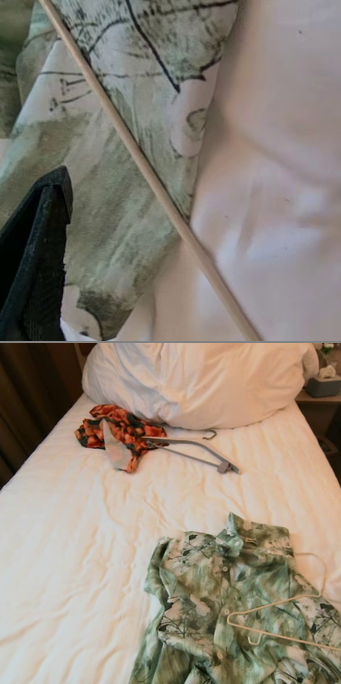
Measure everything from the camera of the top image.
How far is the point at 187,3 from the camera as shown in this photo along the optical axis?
132 mm

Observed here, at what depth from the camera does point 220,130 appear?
149mm

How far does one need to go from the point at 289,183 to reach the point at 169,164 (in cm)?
4.4

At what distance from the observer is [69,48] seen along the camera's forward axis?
0.602ft

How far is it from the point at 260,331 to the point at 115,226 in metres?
0.067

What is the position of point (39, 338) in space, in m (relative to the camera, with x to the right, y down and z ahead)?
(-0.024, 0.031, 0.087)

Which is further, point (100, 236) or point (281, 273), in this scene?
point (100, 236)

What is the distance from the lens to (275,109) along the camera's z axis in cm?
13.2

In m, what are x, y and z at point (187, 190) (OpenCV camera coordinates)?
(0.006, 0.007, 0.163)

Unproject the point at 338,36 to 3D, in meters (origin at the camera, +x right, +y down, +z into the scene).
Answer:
(0.041, -0.033, 0.113)

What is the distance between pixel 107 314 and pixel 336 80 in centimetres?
12.7

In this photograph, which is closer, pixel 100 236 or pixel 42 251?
pixel 42 251

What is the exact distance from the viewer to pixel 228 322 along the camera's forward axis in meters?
0.170

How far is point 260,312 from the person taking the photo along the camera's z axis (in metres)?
0.157

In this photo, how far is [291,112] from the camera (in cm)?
12.9

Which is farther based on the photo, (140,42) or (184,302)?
(184,302)

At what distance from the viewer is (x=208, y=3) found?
5.08 inches

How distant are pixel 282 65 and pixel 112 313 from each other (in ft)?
0.387

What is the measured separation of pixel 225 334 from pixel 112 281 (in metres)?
0.049

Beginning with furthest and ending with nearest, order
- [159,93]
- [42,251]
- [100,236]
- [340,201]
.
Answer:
[100,236], [159,93], [340,201], [42,251]

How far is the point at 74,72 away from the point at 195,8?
0.071 m

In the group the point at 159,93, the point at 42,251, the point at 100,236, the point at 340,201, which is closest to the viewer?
the point at 42,251

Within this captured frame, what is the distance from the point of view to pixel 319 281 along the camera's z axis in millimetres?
137
